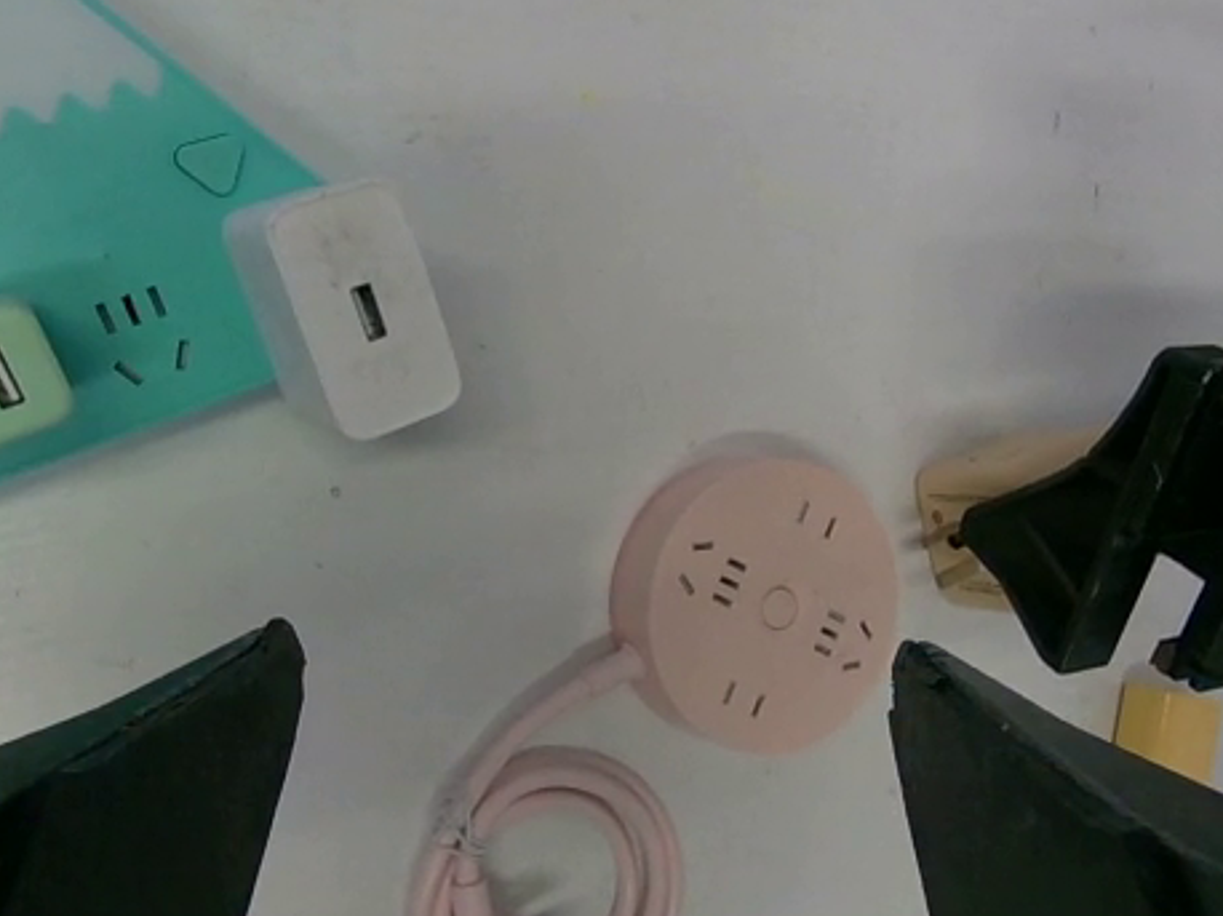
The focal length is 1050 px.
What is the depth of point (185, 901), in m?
0.11
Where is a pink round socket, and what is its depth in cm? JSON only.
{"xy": [754, 596], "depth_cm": 35.0}
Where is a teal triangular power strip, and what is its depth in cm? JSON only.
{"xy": [60, 169], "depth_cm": 24.4}
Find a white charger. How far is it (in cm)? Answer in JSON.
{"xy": [332, 273], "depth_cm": 22.8}
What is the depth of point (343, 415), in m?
0.23
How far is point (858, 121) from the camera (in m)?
0.39
